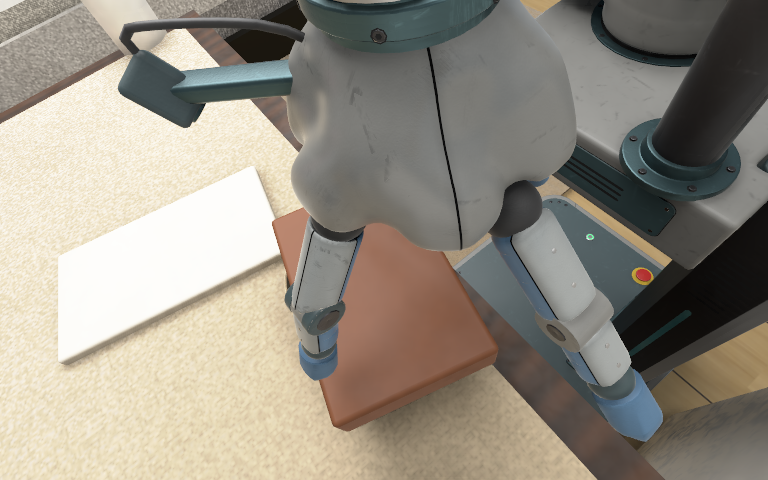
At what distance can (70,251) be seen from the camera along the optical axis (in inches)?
18.26

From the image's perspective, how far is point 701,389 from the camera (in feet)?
3.48

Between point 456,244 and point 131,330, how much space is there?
403 millimetres

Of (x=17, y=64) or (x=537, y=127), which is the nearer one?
(x=537, y=127)

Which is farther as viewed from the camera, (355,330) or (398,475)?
(398,475)

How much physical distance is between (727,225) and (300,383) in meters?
0.38

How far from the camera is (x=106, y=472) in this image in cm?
34.2

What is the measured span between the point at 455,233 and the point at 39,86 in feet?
7.08

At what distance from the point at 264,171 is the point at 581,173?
1.185 ft

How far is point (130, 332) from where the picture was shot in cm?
40.5

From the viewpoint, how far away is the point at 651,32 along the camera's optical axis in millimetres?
397

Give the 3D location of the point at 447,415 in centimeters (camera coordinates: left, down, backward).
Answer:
(-5.1, 14.1, -32.0)

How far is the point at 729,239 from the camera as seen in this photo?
40.1cm

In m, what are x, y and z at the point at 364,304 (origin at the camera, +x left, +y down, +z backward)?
(0.014, 0.047, -0.292)

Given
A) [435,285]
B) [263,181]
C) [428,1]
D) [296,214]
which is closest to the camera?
[428,1]

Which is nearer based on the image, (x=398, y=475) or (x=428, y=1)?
(x=428, y=1)

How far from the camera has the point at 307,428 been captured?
13.09 inches

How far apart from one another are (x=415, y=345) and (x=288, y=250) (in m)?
0.13

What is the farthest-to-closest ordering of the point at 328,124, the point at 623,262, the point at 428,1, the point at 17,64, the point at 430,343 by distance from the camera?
the point at 17,64 → the point at 623,262 → the point at 430,343 → the point at 328,124 → the point at 428,1

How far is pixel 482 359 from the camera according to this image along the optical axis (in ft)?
0.86

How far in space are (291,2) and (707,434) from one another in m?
2.26

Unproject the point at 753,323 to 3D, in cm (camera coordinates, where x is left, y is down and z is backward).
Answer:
(-42.7, 9.6, -46.0)

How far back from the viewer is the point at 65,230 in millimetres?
498
